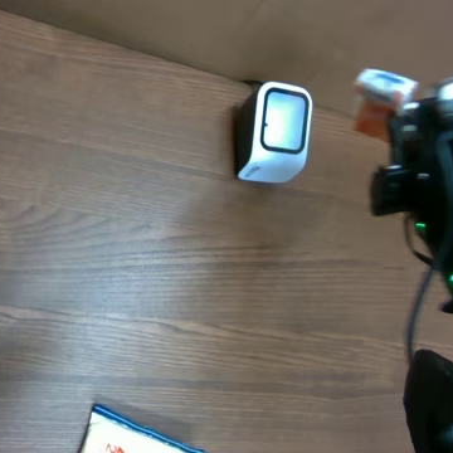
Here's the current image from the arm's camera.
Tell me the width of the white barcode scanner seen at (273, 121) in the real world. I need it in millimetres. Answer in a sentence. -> From the image, the width of the white barcode scanner seen at (273, 121) is estimated at 103 millimetres.
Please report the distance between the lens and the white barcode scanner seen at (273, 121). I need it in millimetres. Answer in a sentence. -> The distance from the camera to the white barcode scanner seen at (273, 121) is 555 millimetres.
